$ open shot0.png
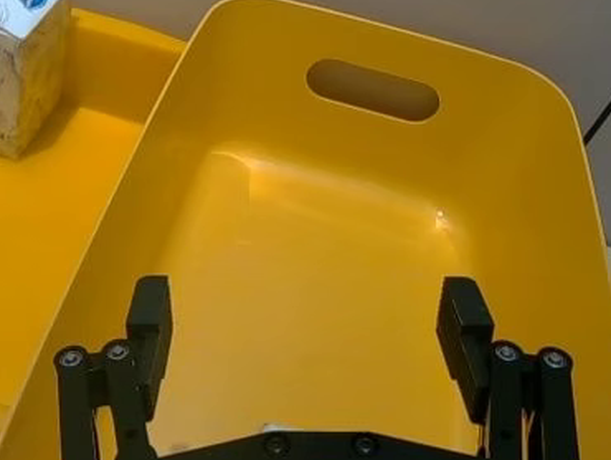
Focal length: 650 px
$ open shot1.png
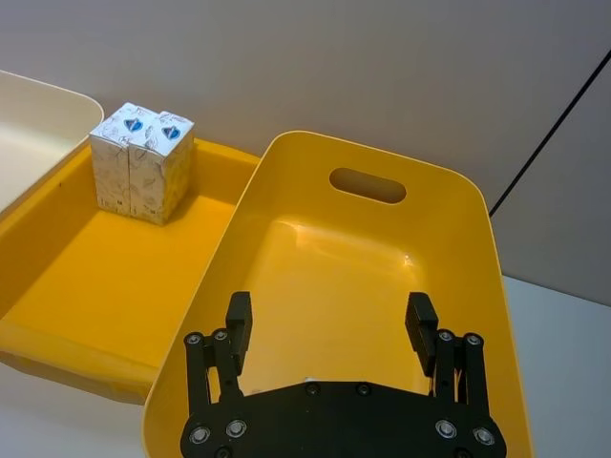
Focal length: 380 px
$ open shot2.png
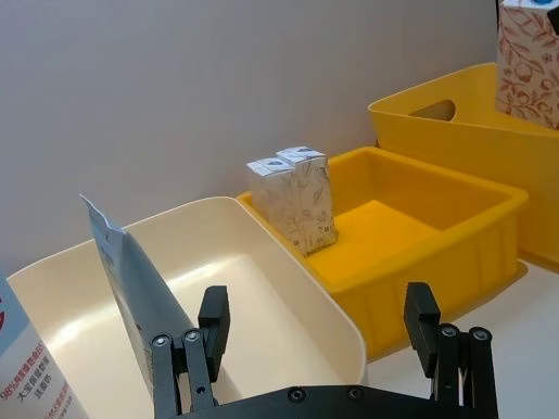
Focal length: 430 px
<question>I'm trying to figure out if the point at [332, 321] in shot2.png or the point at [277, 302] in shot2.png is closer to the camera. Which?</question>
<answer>the point at [332, 321] in shot2.png</answer>
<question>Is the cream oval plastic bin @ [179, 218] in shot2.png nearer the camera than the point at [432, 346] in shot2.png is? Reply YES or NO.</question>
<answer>NO</answer>
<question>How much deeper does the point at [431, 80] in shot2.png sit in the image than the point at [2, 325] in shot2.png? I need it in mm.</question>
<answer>298 millimeters</answer>
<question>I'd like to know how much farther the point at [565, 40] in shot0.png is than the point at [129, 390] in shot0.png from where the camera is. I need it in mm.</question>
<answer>208 millimeters</answer>
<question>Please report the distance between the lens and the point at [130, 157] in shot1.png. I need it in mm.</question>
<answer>334 millimeters</answer>
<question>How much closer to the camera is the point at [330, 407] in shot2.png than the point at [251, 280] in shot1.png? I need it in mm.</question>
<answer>249 millimeters</answer>
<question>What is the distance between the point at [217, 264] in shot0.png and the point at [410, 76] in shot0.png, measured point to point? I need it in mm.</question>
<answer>156 millimeters</answer>
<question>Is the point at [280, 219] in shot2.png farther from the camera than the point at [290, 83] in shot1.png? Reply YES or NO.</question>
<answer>YES</answer>
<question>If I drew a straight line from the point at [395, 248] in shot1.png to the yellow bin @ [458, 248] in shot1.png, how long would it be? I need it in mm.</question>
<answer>85 millimeters</answer>
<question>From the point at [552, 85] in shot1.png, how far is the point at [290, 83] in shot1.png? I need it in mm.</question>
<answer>215 millimeters</answer>
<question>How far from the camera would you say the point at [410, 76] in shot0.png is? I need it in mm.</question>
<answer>374 millimeters</answer>
